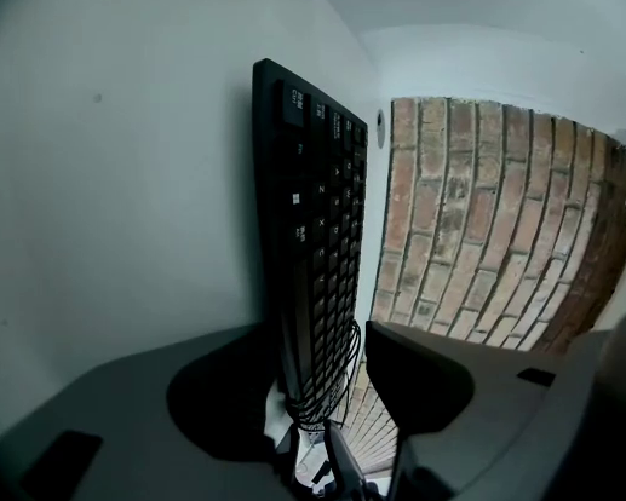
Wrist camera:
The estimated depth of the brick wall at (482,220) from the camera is 27.1 centimetres.
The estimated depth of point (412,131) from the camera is 27.8 centimetres.
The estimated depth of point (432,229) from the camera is 33.2 centimetres.
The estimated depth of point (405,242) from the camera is 37.5 centimetres.
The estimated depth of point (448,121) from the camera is 23.6 centimetres.
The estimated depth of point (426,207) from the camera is 32.2 centimetres.
